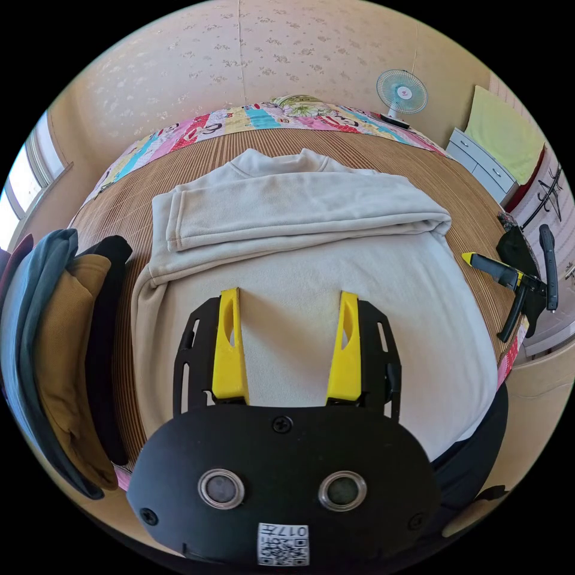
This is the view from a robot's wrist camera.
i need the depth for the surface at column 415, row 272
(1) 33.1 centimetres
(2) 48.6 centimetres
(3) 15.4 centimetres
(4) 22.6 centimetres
(4) 22.6 centimetres
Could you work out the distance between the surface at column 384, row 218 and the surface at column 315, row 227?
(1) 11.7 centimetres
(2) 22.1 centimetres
(1) 11.7 centimetres
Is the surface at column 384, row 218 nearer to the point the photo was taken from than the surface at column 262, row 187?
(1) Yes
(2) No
(1) Yes
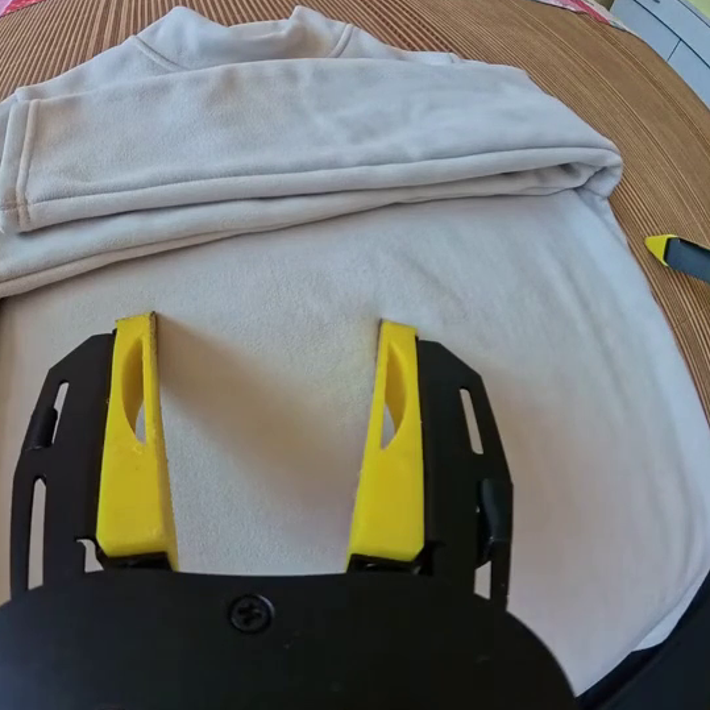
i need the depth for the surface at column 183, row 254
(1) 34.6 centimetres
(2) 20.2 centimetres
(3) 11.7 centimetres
(2) 20.2 centimetres
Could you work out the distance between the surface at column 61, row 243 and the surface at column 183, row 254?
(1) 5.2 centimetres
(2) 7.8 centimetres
(2) 7.8 centimetres
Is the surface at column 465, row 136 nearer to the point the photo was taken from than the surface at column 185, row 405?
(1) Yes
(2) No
(2) No
